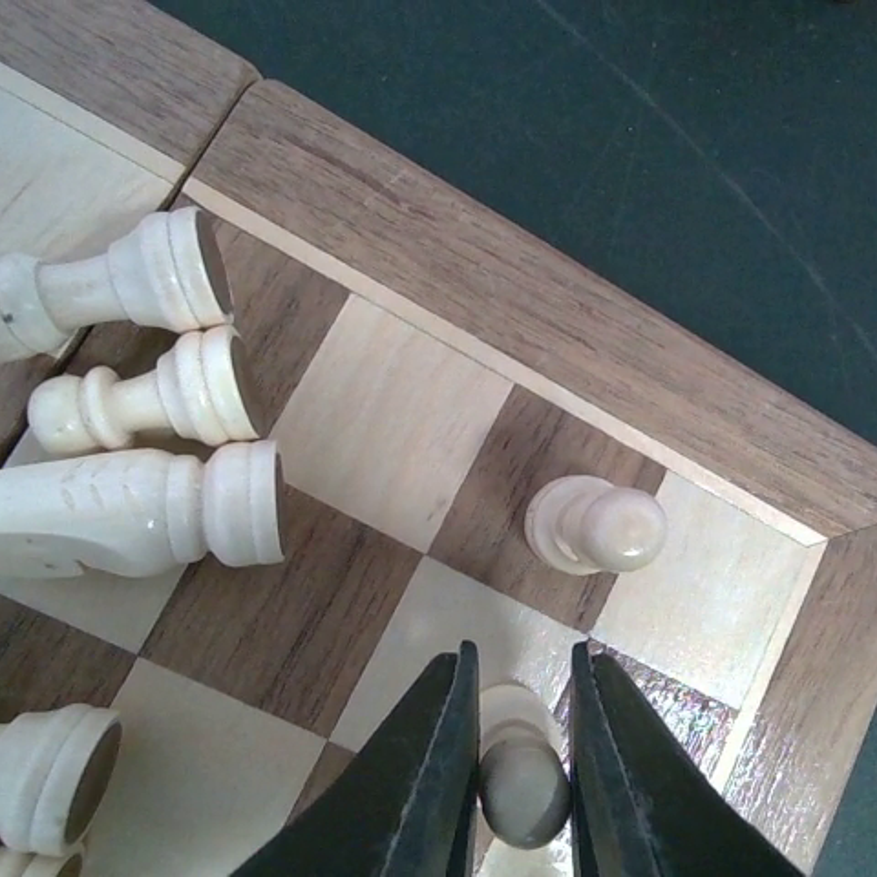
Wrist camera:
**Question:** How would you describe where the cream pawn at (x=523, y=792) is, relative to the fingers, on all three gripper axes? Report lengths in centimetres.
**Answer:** 0.0 cm left, 0.2 cm down and 1.4 cm back.

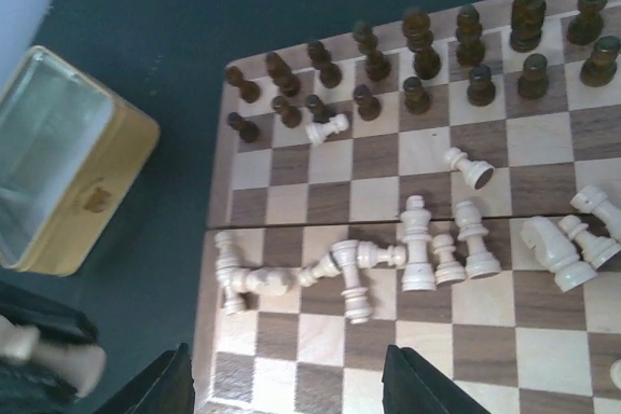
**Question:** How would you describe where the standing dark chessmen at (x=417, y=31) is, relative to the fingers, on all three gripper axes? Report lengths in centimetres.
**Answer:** 7.2 cm right, 6.6 cm up and 18.5 cm forward.

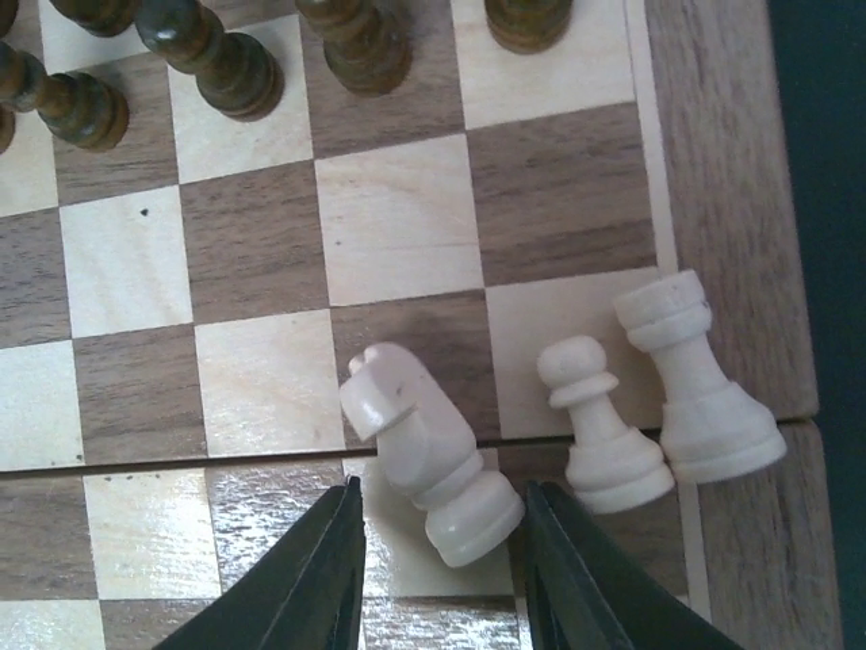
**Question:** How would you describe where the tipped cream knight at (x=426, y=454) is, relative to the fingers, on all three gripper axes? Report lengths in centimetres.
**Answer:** 0.3 cm left, 1.5 cm up and 0.3 cm back.

